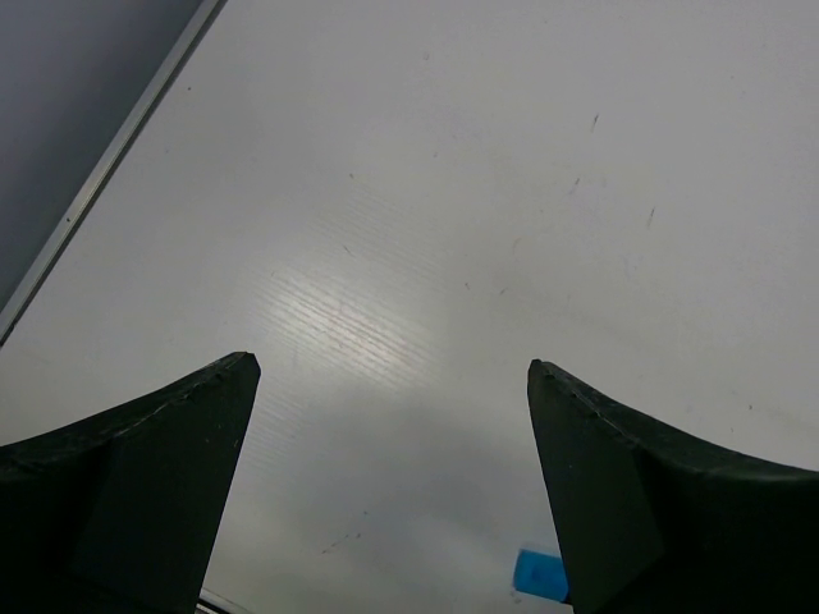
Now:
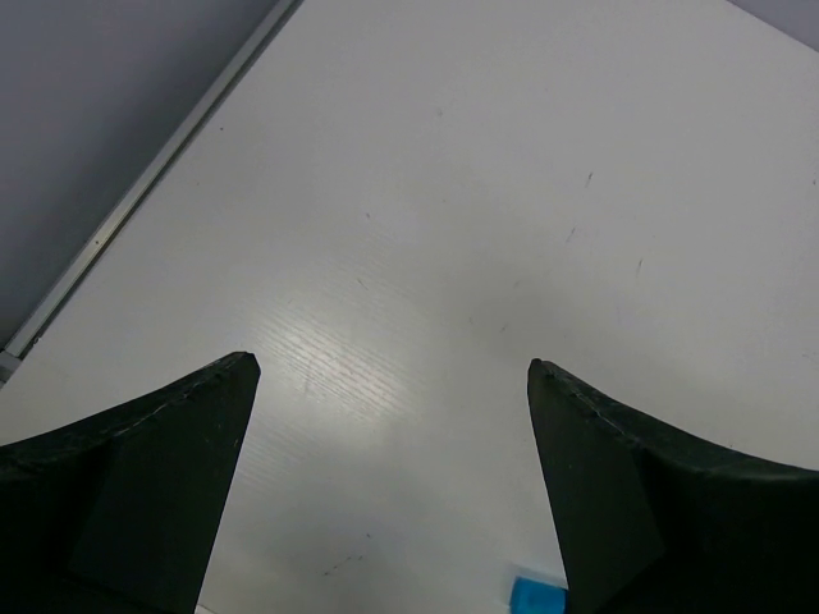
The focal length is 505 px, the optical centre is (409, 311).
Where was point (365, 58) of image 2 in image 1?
[342, 0]
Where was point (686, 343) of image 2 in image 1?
[702, 300]
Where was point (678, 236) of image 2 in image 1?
[694, 182]
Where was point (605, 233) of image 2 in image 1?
[613, 183]
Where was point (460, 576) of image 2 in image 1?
[461, 551]
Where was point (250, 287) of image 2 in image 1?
[230, 260]
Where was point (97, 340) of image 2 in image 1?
[76, 324]
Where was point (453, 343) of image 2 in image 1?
[448, 310]
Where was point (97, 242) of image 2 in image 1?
[69, 220]
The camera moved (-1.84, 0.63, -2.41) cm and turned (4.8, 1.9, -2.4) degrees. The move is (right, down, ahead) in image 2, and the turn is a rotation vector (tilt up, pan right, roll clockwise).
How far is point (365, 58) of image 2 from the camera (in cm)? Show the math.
Same point in image 1: (342, 0)
Lens distortion: small
Corrected for the turn = (342, 0) rotated by (-4.8, -1.9, 2.4) degrees = (340, 52)
Parallax in x = 340 - 365 = -25 px
Pixels from centre = 340 - 409 = -69 px
Depth = (focal length * move right - pixels from centre * move ahead) / parallax = (505 * (-1.84) - (-69) * (-2.41)) / (-25) = (-929.2 - 166.29) / (-25) = -1095.49 / (-25) = 43.8 cm
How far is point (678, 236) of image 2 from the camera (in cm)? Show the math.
Same point in image 1: (694, 182)
Lens distortion: small
Corrected for the turn = (694, 182) rotated by (-4.8, -1.9, 2.4) degrees = (672, 239)
Parallax in x = 672 - 678 = -6 px, too small to triangulate
Depth ≈ 43.3 cm
